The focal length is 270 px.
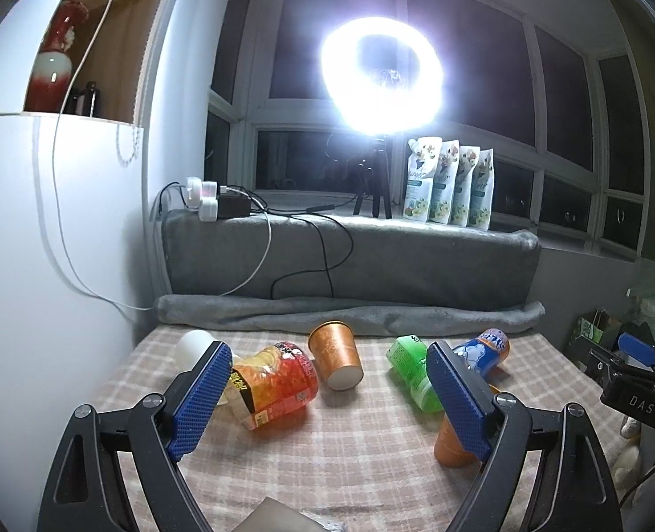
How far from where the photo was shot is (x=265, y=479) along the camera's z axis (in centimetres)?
21.0

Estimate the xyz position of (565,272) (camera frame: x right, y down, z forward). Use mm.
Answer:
(635, 14, 527)

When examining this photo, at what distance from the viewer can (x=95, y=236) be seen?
0.333 metres

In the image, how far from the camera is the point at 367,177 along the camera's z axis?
543 mm

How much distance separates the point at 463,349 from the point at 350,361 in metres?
0.166

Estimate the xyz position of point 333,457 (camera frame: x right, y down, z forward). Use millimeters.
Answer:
(6, 208, 245)

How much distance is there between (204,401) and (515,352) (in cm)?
55.2

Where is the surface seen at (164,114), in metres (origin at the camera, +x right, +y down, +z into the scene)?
(-0.367, -0.342, 0.465)

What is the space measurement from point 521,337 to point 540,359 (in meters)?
0.084

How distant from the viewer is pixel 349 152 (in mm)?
1217

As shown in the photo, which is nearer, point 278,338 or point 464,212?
point 278,338

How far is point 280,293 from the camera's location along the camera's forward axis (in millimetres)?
526

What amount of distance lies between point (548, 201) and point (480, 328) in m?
1.383

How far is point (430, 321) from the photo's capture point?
491mm

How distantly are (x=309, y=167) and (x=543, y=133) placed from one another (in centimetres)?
140.2

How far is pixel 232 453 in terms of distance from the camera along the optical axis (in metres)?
0.234

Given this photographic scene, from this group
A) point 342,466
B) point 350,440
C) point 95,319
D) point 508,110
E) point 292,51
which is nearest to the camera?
point 342,466

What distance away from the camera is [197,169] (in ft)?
2.306

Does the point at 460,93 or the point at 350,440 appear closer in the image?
the point at 350,440

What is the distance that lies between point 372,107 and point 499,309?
1.765 ft

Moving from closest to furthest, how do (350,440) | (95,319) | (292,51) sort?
(350,440) → (95,319) → (292,51)

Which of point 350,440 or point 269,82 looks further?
point 269,82

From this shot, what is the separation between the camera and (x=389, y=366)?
41.3 centimetres
